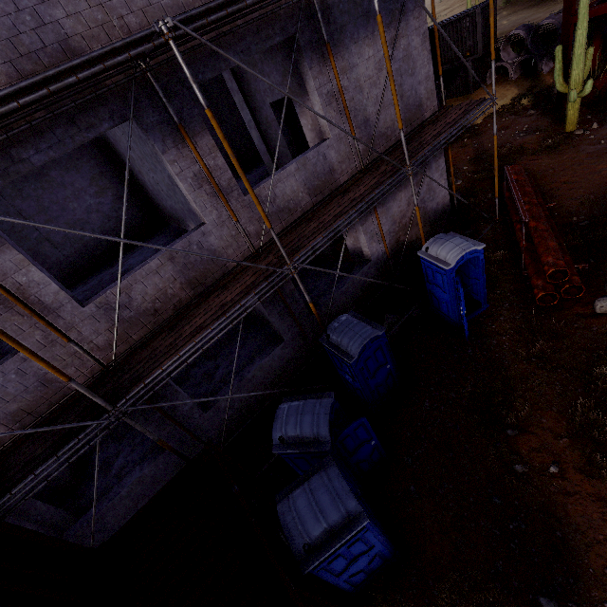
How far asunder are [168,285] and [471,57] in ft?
87.1

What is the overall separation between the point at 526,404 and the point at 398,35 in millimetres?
9756

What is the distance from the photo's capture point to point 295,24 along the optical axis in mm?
6539

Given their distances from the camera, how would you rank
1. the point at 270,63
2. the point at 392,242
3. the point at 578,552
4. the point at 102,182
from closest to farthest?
the point at 578,552
the point at 270,63
the point at 392,242
the point at 102,182

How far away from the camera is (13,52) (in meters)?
4.38

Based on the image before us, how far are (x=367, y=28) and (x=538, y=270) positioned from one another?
25.2 feet

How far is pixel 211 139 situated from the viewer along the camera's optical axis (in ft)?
20.5

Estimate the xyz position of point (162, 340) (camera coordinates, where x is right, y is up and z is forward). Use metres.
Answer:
(-2.82, -0.73, 6.08)

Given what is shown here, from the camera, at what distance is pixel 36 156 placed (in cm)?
482

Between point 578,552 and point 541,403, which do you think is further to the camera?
point 541,403

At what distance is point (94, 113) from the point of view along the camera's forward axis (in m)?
5.07

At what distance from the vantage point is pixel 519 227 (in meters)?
9.87

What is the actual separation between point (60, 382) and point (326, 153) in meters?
7.92

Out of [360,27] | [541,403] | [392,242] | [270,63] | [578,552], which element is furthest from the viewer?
[392,242]

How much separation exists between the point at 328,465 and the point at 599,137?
1726 cm

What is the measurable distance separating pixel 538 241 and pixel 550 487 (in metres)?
6.35

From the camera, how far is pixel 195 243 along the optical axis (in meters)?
6.66

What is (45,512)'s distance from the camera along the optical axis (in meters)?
7.70

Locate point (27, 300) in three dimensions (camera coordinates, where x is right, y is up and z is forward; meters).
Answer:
(-4.79, 0.06, 5.27)

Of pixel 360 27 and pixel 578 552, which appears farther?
pixel 360 27

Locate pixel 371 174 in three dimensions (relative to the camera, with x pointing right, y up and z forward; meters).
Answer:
(1.80, 3.44, 8.05)

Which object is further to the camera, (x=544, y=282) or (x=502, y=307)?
(x=502, y=307)

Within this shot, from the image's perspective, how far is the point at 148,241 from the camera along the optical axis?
1202 centimetres
